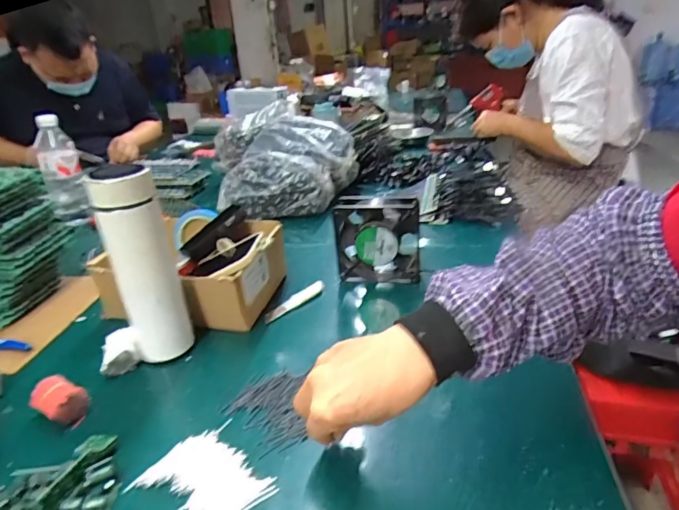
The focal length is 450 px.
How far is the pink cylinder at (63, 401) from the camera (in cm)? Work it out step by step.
Endpoints: (35, 386), (86, 414)
Physical span ≈ 6.0 cm
Span in pixels = √((86 - 35)² + (414 - 386)²) = 58 px
Depth = focal length · physical span / span in pixels = 450 · 6.0 / 58 = 46.6 cm
